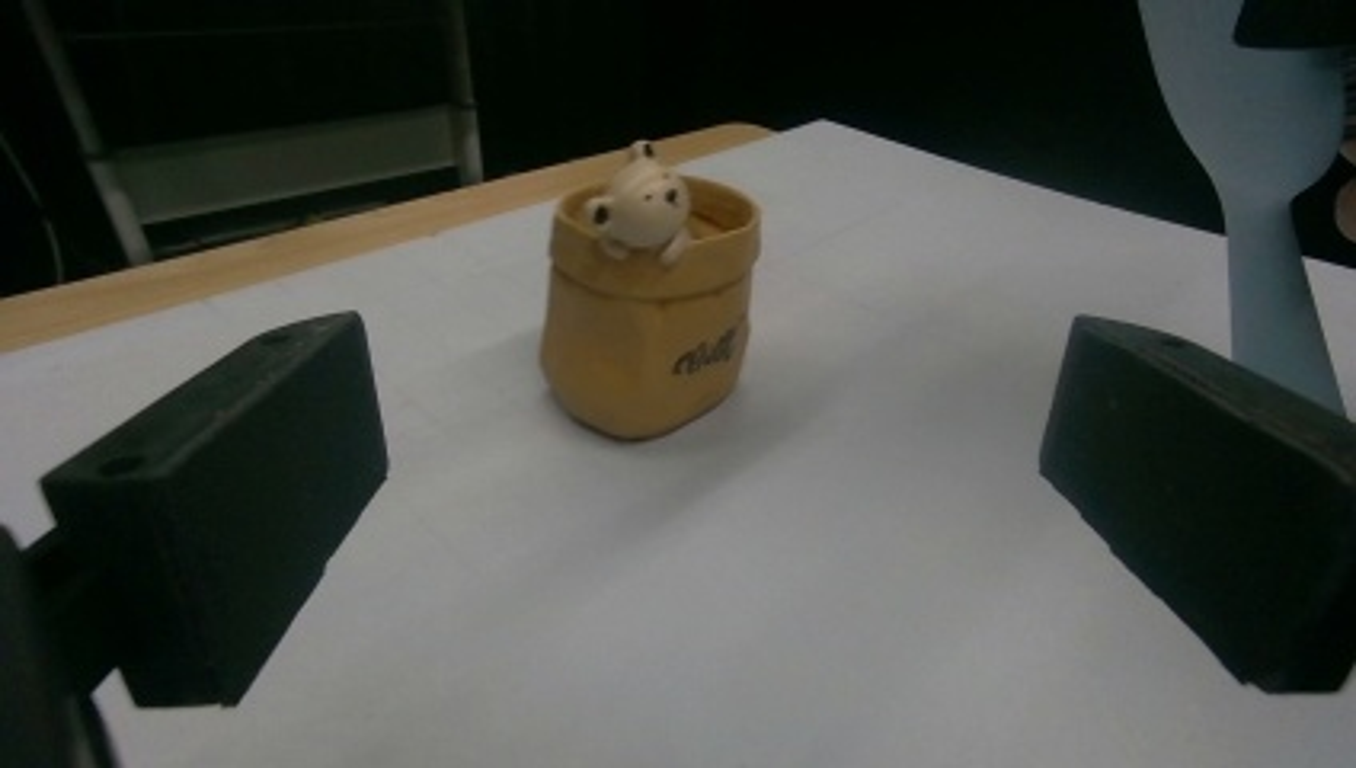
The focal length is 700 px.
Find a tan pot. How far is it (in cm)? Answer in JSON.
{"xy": [647, 321], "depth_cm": 23.4}
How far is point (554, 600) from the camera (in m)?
0.203
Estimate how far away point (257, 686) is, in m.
0.176
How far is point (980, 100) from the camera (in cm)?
119.1
